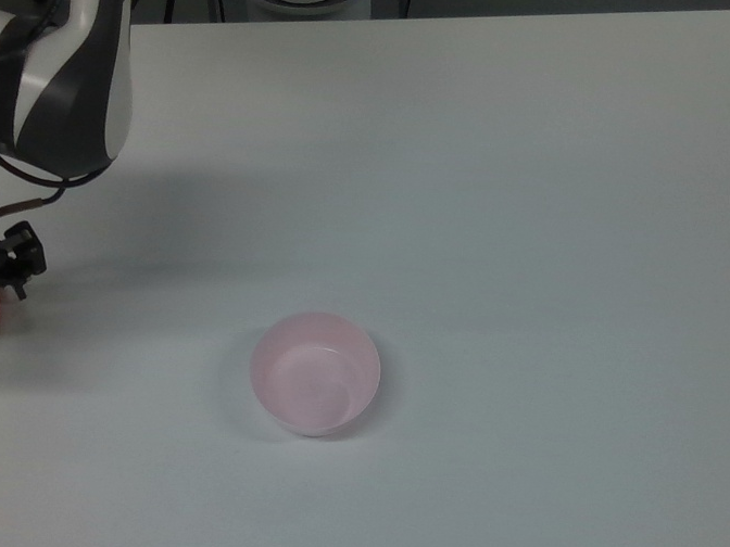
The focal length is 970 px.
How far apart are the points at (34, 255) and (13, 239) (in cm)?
2.3
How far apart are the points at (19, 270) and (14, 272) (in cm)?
0.5
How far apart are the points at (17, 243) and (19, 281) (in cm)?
5.7
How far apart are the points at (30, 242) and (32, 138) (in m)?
0.195
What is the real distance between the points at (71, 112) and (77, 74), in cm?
2.6
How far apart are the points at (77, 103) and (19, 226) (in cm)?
22.7
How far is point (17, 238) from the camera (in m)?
0.842
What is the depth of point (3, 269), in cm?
86.7
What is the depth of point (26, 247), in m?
0.843
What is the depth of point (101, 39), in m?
0.661
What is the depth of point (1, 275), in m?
0.868
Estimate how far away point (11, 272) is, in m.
0.873
